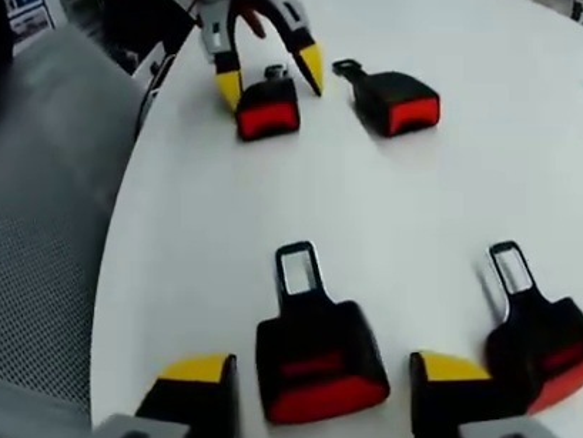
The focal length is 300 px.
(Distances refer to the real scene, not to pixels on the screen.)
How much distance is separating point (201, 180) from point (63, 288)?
0.465 ft

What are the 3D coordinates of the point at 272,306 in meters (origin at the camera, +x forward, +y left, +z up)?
(0.150, 0.010, -0.045)

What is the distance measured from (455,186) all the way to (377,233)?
0.07 meters

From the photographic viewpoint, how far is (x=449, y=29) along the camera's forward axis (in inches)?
14.39

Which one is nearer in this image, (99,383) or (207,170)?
(99,383)

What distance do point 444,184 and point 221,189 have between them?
0.504ft

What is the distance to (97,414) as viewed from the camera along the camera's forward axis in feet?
0.41

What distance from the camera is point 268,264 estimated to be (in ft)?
0.55

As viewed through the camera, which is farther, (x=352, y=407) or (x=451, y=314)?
(x=451, y=314)

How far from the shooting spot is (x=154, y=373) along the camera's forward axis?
137 mm

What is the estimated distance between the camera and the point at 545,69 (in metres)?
0.26

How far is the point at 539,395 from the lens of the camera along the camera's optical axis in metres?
0.07

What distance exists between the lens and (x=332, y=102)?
26.0cm

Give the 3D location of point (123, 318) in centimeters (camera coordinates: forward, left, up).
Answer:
(16.2, 10.8, -6.2)

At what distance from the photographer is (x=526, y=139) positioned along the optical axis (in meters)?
0.19

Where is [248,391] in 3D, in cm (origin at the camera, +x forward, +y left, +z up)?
(12.4, 2.1, -8.1)

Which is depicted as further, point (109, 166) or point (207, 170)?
point (109, 166)

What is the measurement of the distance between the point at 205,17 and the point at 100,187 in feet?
0.65

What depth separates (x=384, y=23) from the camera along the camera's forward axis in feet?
1.33

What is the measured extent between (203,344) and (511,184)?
0.21 metres

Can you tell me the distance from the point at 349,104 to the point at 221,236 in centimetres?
16.1

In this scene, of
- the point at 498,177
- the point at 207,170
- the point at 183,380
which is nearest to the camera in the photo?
the point at 183,380

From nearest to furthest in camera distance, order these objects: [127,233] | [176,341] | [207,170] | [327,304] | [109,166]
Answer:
[327,304] < [176,341] < [127,233] < [207,170] < [109,166]
